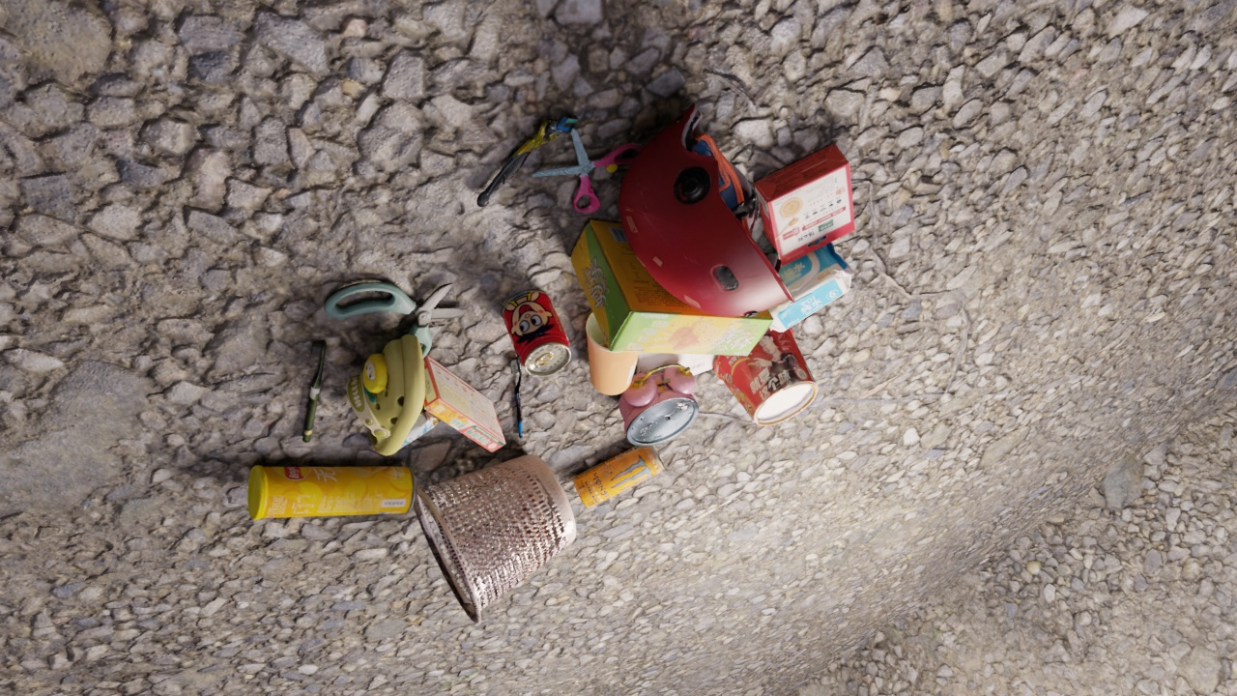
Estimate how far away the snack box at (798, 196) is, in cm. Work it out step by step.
Edge pixels: (760, 215), (851, 171)
Physical span parallel to the image plane ~ 13.0 cm
Span in the image = sqrt((851 - 760)**2 + (215 - 171)**2) = 101 px
Focal length ~ 890 px
Depth = focal length * physical span / span in the image = 890 * 13.0 / 101 = 114.6 cm
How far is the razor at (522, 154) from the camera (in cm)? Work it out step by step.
Edge pixels: (477, 200), (573, 116)
Physical span parallel to the image plane ~ 13.6 cm
Span in the image = sqrt((573 - 477)**2 + (200 - 116)**2) = 128 px
Depth = focal length * physical span / span in the image = 890 * 13.6 / 128 = 94.6 cm
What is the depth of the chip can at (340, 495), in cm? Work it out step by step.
Edge pixels: (247, 492), (413, 492)
Physical span parallel to the image plane ~ 22.8 cm
Span in the image = 413 - 247 = 166 px
Depth = focal length * physical span / span in the image = 890 * 22.8 / 166 = 122.2 cm
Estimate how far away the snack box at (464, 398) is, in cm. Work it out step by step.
Edge pixels: (425, 356), (504, 444)
Physical span parallel to the image plane ~ 15.6 cm
Span in the image = sqrt((504 - 425)**2 + (444 - 356)**2) = 118 px
Depth = focal length * physical span / span in the image = 890 * 15.6 / 118 = 117.7 cm
